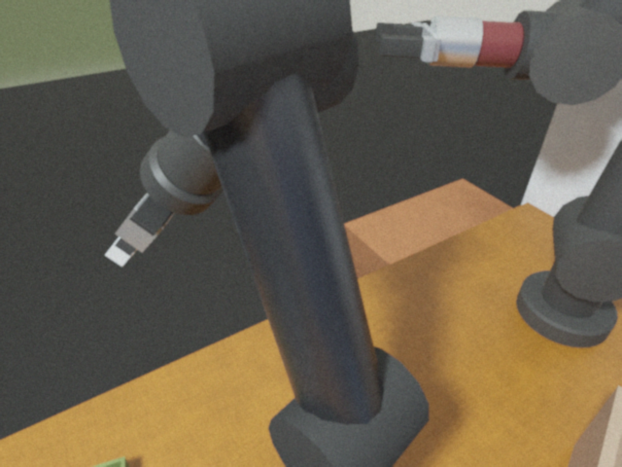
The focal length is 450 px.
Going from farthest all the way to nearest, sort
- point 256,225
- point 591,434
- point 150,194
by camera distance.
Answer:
point 591,434 > point 150,194 > point 256,225

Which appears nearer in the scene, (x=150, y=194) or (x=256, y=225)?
(x=256, y=225)

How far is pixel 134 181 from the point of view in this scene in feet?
8.60

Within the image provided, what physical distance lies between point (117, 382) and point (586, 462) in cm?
150.6

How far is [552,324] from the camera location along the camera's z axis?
635mm

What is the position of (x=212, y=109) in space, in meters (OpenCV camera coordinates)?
(-0.044, -0.055, 0.199)

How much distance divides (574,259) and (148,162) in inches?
20.34

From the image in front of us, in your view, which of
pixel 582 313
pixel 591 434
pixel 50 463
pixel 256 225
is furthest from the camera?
pixel 582 313

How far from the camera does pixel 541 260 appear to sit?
0.79 m

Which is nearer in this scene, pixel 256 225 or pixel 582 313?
pixel 256 225

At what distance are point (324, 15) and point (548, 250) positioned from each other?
740 millimetres

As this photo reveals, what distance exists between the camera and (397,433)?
315 millimetres

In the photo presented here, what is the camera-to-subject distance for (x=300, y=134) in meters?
0.23

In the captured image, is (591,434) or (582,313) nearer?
(591,434)

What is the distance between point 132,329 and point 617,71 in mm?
1723

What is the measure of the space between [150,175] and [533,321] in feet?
1.85

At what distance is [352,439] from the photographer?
0.972ft

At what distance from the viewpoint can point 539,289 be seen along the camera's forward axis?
0.69m

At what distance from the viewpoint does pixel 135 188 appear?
256.4cm

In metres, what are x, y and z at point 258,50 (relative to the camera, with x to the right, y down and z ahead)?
(-0.023, -0.081, 0.199)

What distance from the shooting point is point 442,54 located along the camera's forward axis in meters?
0.54

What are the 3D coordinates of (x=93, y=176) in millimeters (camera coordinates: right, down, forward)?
(-1279, -335, 2659)

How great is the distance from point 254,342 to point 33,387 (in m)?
1.32
